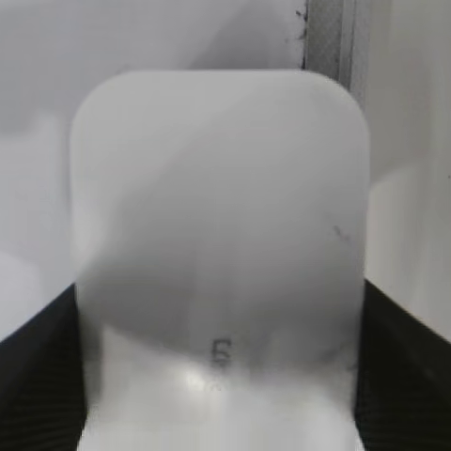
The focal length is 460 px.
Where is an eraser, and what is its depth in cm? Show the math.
Location: (220, 216)
Edges: (75, 260), (364, 260)
Size in the image = 364 − 75 = 289 px
Actual size ≈ 6.1 cm
Depth = focal length × actual size / size in the image = 460 × 6.1 / 289 = 9.7 cm
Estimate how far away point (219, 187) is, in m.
0.096
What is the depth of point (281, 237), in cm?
9.7
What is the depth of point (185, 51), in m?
0.135
